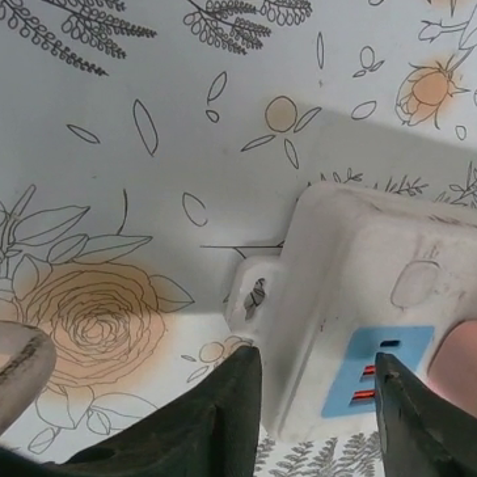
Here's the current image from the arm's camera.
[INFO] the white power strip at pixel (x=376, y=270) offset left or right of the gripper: Right: 1.6 centimetres.
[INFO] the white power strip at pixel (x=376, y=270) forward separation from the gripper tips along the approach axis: 1.2 centimetres.
